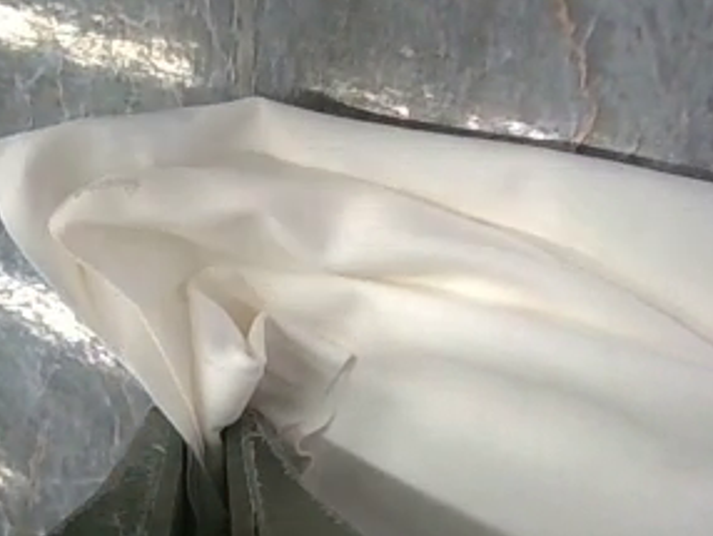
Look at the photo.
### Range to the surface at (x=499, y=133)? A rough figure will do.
The surface at (x=499, y=133) sits about 12 centimeters away.

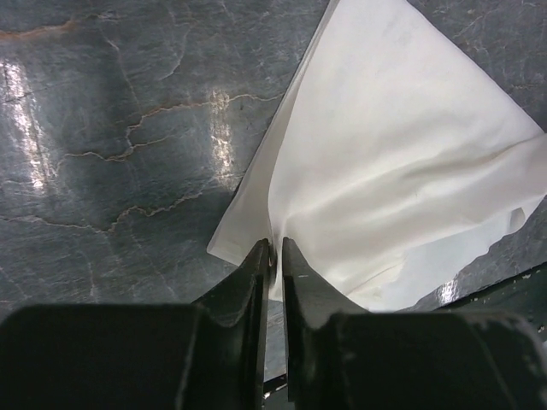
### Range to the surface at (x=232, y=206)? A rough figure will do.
The surface at (x=232, y=206) sits about 15 centimeters away.

